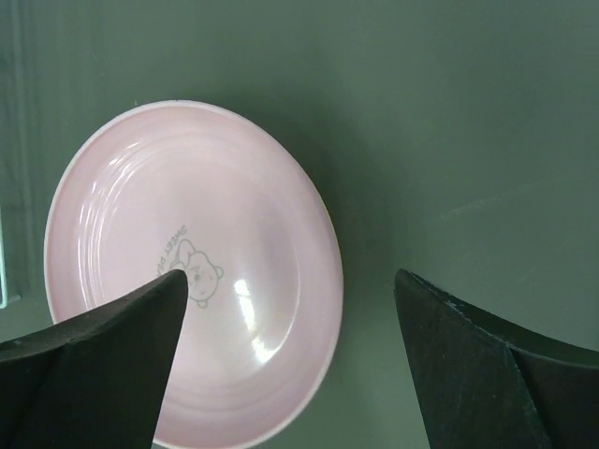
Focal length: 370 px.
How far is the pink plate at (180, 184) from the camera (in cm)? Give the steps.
Physical size ≈ 19.2 cm
Edge pixels: (89, 140), (309, 399)
Size in pixels = √((309 - 89)² + (399 - 140)²) = 340 px
Distance from the camera = focal length · physical size / size in pixels = 370 · 19.2 / 340 = 20.9 cm
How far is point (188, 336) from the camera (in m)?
0.230
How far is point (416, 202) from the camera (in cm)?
19.7
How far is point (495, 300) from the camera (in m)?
0.189
